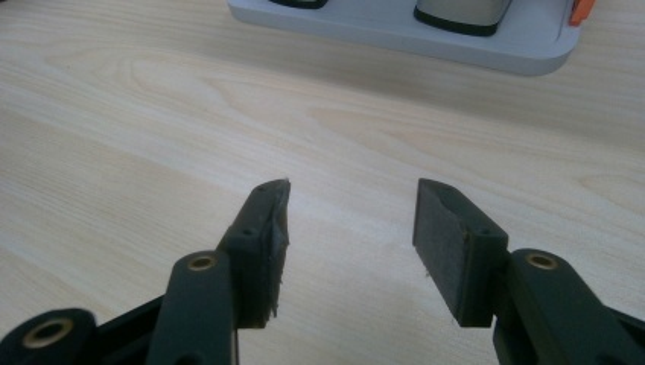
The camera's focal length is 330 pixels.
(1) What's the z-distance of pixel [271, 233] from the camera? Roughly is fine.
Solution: Approx. 8 cm.
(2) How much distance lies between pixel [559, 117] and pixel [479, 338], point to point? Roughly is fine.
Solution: Approx. 12 cm.
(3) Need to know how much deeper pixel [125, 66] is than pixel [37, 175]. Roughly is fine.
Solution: Approx. 4 cm.
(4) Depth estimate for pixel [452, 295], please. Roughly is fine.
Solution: Approx. 8 cm.
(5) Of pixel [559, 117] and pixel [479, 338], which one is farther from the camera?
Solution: Pixel [559, 117].
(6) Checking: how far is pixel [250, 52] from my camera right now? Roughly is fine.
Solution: Approx. 24 cm.
